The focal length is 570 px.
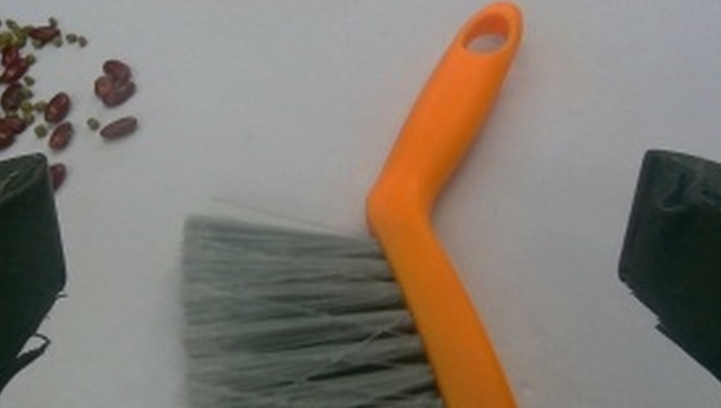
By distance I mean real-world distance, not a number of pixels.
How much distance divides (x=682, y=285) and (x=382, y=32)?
188 mm

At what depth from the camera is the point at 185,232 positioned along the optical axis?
0.600 feet

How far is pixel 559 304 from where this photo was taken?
0.557 feet

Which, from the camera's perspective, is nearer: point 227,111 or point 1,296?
point 1,296

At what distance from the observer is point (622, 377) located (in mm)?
158

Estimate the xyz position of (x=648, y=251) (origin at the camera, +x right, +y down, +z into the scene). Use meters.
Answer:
(0.039, 0.006, 0.083)

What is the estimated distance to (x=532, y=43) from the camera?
9.21 inches

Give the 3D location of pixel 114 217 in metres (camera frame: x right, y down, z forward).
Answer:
(-0.088, 0.005, 0.196)

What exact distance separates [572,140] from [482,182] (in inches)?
1.41

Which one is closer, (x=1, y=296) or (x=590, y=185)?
(x=1, y=296)

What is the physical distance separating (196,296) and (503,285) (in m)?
0.090

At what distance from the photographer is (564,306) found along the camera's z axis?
0.169 meters

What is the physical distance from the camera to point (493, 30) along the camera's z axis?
0.226 metres

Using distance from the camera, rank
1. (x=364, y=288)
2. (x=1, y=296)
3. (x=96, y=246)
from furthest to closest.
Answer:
(x=96, y=246) → (x=364, y=288) → (x=1, y=296)

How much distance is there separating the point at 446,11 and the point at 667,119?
0.097m

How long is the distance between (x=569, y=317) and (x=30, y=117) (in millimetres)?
216

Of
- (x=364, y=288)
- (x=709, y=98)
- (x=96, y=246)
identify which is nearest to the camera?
(x=364, y=288)

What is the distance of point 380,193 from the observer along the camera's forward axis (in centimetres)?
17.7

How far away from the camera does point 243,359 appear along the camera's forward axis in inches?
5.96

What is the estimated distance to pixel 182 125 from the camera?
221 millimetres

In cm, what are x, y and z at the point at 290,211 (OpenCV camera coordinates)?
(-2.4, 0.3, 19.4)

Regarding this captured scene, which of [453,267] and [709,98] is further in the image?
[709,98]

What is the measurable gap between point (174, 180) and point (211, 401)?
8.7 cm
